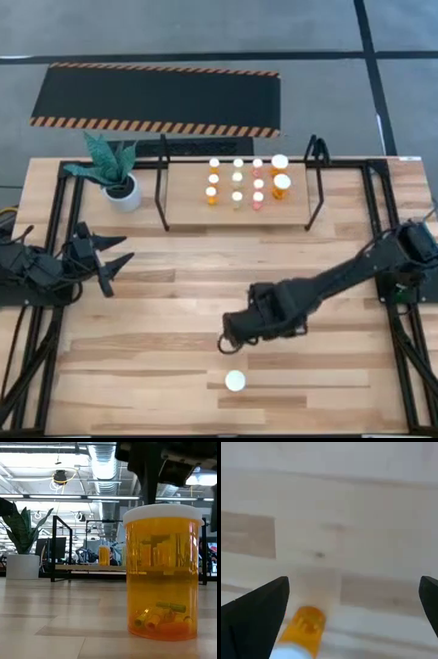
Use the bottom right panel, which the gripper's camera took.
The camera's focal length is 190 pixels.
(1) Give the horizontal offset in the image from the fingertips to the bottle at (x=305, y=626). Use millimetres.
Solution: left 44 millimetres
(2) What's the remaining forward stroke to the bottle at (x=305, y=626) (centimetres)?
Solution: 6.6 centimetres
